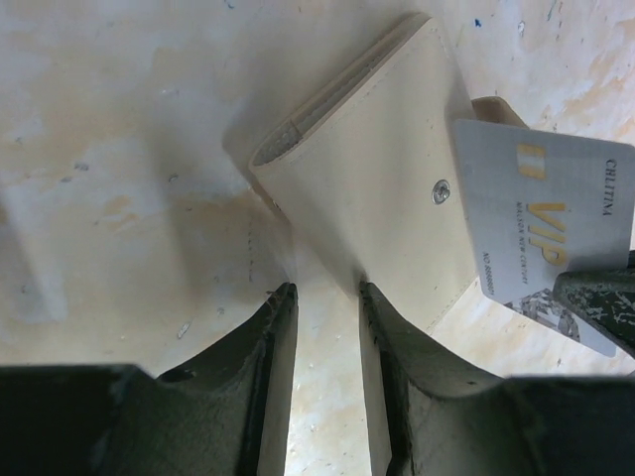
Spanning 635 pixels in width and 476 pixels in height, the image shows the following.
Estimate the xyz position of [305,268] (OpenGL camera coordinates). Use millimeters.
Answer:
(-4, -11, -154)

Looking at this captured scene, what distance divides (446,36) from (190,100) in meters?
0.094

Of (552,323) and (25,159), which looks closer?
(25,159)

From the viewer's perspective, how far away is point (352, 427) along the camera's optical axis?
0.201 meters

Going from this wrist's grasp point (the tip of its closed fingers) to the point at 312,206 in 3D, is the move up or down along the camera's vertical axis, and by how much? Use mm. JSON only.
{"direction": "up", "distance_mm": 28}

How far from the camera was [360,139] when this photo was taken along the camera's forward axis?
126 millimetres

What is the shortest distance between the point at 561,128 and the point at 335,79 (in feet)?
0.440

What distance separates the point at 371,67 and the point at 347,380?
128mm

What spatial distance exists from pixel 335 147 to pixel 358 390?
0.391ft

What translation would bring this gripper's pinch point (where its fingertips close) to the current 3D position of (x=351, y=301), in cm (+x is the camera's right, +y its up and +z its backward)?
(1.0, -0.6, -2.2)

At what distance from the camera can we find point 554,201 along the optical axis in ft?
0.415

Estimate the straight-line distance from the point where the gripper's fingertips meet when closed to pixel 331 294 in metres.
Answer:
0.016

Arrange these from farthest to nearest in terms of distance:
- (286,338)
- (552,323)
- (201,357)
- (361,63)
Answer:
1. (552,323)
2. (361,63)
3. (286,338)
4. (201,357)

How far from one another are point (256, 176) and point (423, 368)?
2.87 inches

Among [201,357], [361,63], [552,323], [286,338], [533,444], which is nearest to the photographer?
[533,444]

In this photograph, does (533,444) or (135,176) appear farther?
(135,176)

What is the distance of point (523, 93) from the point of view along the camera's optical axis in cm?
18.2

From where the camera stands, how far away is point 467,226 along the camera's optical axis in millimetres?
163

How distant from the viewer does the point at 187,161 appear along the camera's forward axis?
0.393 feet

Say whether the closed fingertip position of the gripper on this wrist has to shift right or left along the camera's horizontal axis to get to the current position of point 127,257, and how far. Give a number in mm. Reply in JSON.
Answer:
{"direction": "left", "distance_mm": 56}

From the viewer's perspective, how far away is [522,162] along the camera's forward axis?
12.8 centimetres

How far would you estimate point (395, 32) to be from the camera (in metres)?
0.138

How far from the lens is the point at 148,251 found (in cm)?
12.3

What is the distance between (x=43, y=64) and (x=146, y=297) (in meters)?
0.065

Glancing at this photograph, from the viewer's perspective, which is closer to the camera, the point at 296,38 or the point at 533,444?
the point at 533,444

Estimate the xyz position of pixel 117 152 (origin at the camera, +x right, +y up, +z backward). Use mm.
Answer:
(-51, 22, -110)

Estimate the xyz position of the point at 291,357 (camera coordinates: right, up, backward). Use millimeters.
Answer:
(-7, -32, -116)
